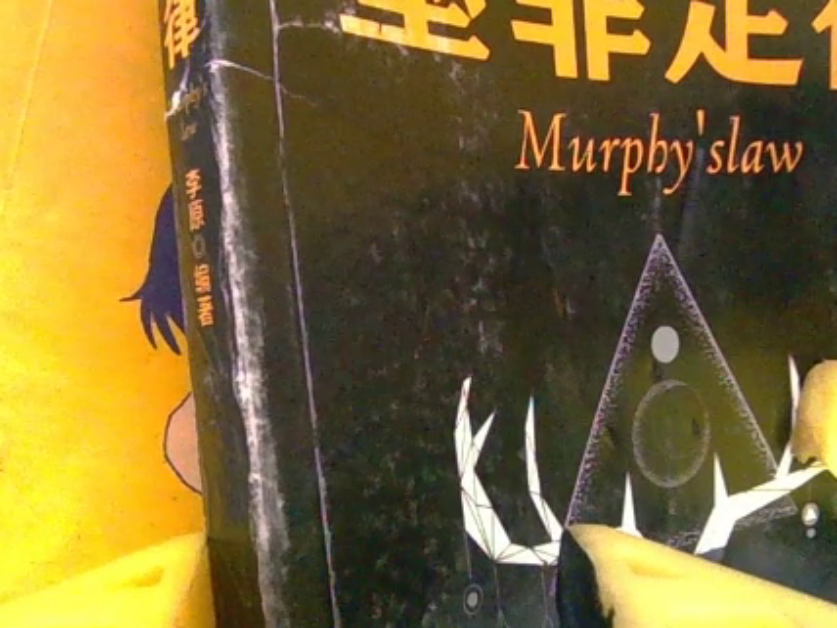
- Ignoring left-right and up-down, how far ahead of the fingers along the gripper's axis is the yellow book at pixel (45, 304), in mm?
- 27 millimeters
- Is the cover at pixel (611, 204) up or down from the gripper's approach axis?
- up
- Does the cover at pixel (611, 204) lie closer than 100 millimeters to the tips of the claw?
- yes
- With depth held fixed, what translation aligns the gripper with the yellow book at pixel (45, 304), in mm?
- left: 53 millimeters; up: 22 millimeters
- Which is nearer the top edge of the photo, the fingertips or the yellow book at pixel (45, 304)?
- the yellow book at pixel (45, 304)
